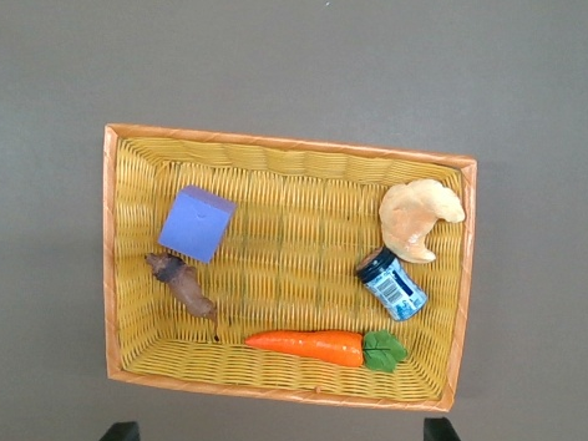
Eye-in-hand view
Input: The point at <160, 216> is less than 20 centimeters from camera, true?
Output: No
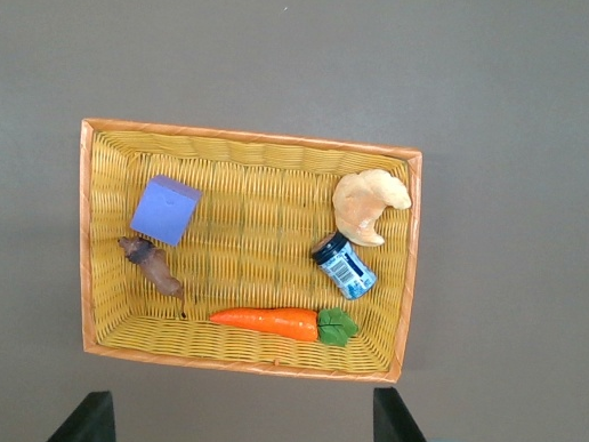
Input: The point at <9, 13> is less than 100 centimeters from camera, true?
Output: Yes
